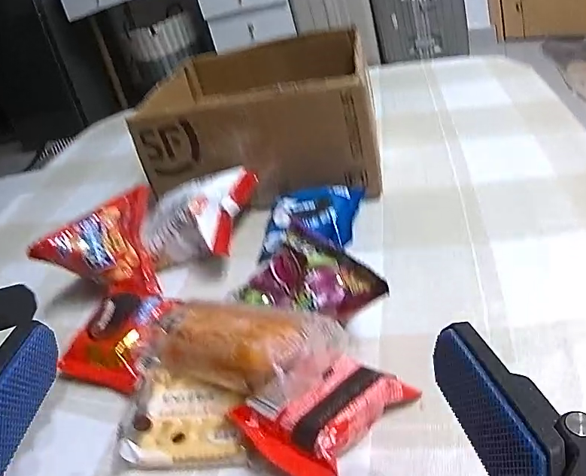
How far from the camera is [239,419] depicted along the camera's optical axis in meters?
0.223

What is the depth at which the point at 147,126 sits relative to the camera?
398mm

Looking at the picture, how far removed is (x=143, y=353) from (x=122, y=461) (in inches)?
2.87

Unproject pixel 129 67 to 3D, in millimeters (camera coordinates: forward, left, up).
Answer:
(2115, 821, 860)

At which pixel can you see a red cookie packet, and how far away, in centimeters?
[107, 342], 29.1 centimeters

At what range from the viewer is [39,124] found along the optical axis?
2303 mm

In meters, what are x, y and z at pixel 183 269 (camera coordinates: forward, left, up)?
(0.381, 0.092, -0.027)

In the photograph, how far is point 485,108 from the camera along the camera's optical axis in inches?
19.53

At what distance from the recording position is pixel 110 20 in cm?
198.2

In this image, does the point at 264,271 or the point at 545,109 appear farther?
the point at 545,109

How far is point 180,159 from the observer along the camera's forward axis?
41.4 centimetres

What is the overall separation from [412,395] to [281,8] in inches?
72.21

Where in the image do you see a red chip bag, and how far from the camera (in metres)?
[95,248], 0.333 metres

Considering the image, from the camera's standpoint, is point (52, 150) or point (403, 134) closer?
point (403, 134)

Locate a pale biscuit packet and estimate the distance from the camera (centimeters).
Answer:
(179, 429), 23.9 centimeters

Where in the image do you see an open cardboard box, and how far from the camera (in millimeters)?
(268, 122), 378 millimeters

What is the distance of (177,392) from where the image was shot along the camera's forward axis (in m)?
0.255

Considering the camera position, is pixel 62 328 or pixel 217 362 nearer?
pixel 217 362

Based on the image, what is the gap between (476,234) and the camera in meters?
0.341

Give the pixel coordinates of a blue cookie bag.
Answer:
(311, 216)

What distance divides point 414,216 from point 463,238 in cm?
5.0

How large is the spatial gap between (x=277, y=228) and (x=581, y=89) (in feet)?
5.770
